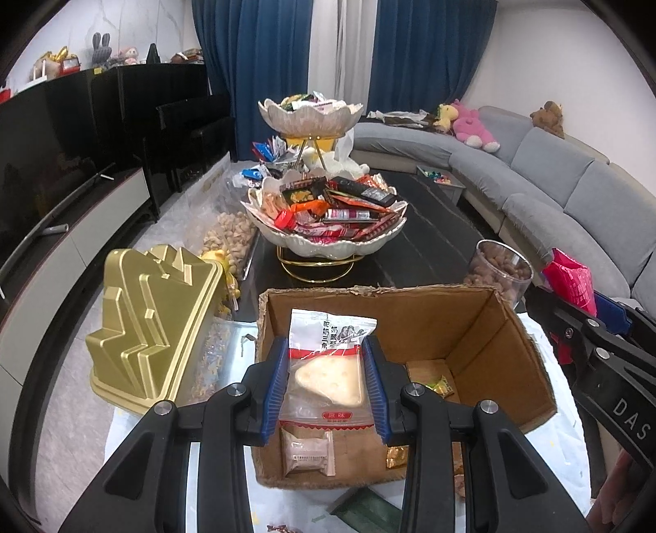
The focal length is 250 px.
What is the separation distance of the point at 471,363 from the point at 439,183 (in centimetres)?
146.1

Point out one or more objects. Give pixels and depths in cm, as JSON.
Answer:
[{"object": "gold lidded tin", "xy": [152, 328], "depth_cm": 18.8}, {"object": "two-tier shell bowl stand", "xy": [328, 242], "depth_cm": 33.9}, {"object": "pale wrapped biscuit", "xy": [308, 451], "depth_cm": 20.0}, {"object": "open cardboard box", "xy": [509, 353], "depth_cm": 19.4}]

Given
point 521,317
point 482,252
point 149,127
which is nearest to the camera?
point 482,252

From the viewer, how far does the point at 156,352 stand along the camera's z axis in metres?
0.18

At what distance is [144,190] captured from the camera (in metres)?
1.16

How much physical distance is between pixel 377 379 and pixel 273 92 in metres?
2.44

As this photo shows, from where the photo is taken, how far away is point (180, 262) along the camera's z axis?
0.810 feet

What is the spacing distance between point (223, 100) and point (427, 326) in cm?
243.9

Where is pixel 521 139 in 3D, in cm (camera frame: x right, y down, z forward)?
(156.7, -110.9, 131.6)

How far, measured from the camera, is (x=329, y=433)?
0.23m

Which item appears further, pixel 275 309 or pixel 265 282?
pixel 265 282

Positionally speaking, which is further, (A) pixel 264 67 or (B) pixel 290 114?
(A) pixel 264 67

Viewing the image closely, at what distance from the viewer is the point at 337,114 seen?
343 millimetres

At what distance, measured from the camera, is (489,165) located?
1.23m

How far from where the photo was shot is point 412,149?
59.64 inches

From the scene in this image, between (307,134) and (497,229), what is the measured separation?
3.942ft

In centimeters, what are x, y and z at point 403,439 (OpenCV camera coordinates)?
(2.3, 4.7, 6.1)

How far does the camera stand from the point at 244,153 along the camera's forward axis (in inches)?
84.25
